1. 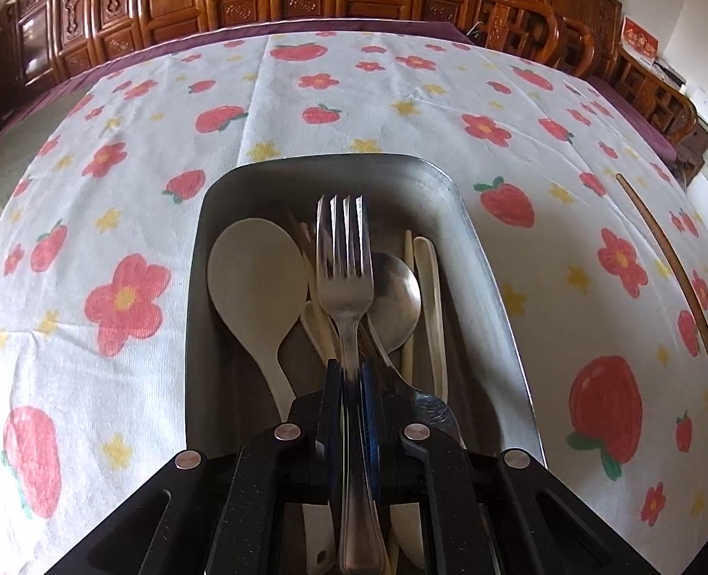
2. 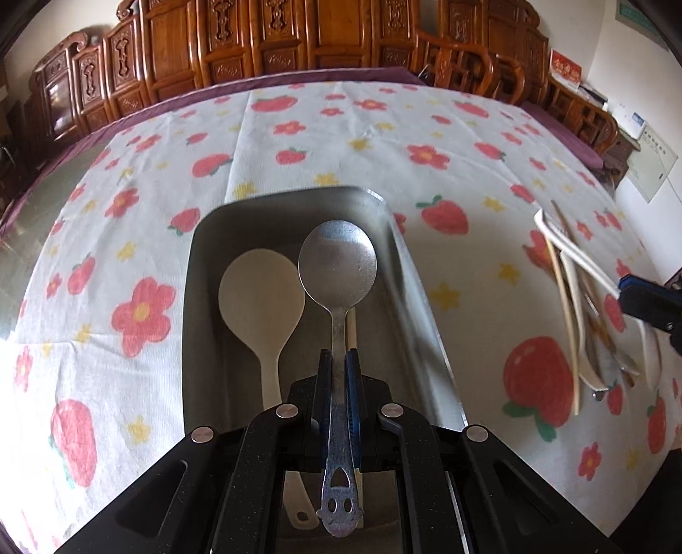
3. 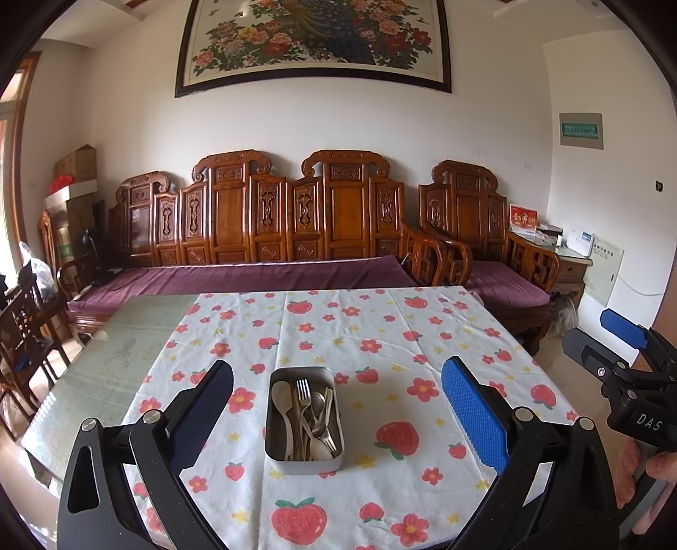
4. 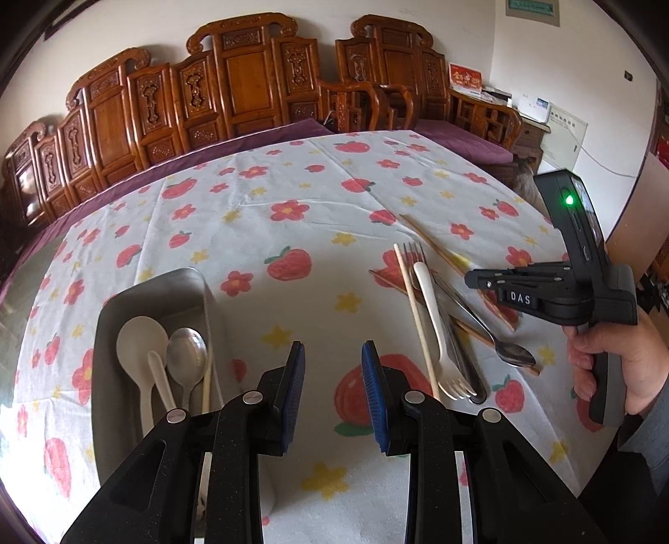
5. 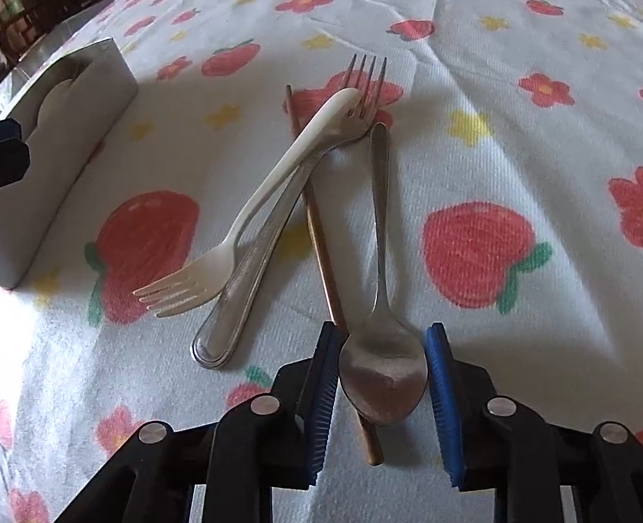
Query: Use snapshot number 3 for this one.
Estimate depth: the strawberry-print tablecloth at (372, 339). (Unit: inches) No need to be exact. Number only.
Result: 26
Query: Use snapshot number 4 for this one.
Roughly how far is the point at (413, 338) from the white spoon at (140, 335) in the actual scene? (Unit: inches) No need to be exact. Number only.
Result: 10
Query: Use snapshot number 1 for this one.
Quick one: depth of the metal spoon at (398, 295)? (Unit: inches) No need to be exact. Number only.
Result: 6
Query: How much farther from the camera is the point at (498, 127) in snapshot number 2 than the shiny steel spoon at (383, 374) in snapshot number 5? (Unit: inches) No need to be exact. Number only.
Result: 11
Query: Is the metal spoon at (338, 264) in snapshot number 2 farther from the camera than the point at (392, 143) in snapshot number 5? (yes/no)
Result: No.
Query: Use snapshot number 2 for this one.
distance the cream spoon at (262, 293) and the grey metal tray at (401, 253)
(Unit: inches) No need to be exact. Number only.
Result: 3
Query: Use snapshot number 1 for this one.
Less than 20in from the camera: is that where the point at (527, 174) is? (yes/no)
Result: Yes.
